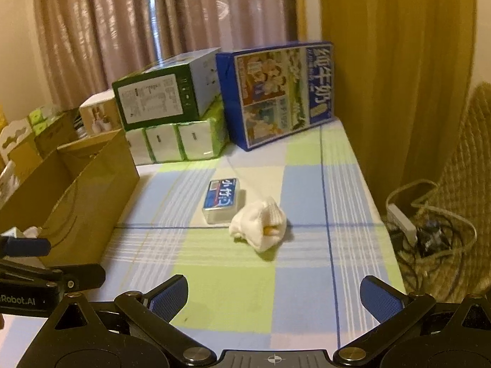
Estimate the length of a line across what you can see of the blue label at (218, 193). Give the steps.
True span ≈ 4.9 cm
Opposite edges: (206, 193), (235, 193)
Span in pixels = 235 - 206 = 29 px
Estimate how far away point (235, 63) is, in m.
0.457
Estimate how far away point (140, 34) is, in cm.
116.7
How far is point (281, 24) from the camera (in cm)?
118.1
